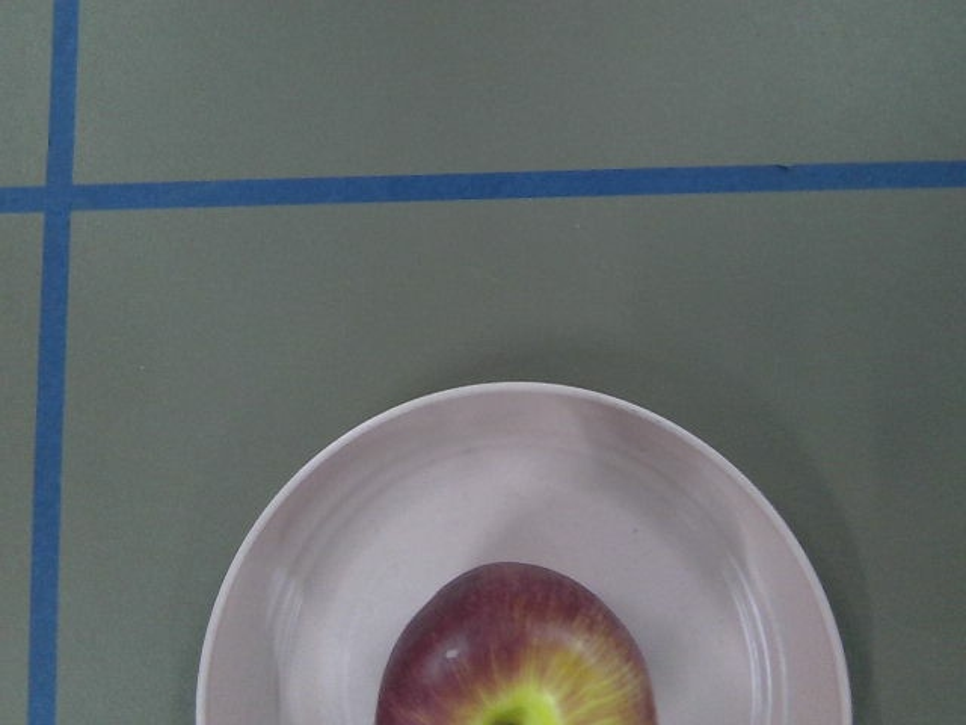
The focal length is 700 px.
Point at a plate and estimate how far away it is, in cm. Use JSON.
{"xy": [575, 482], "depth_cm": 24.0}
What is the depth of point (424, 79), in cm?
26.3
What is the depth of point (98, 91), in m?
0.267
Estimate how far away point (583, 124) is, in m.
0.259
